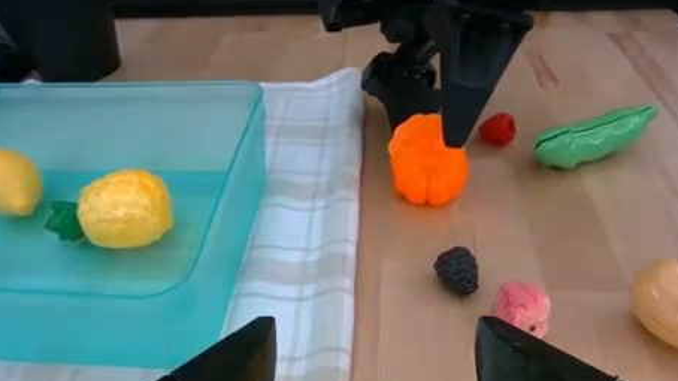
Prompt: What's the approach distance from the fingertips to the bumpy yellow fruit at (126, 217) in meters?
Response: 0.169m

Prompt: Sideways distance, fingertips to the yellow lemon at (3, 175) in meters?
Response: Left 0.223m

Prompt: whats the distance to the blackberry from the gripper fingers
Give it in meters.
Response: 0.165m

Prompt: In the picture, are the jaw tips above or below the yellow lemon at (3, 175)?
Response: Below

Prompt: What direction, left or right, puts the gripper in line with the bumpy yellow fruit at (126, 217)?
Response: Left

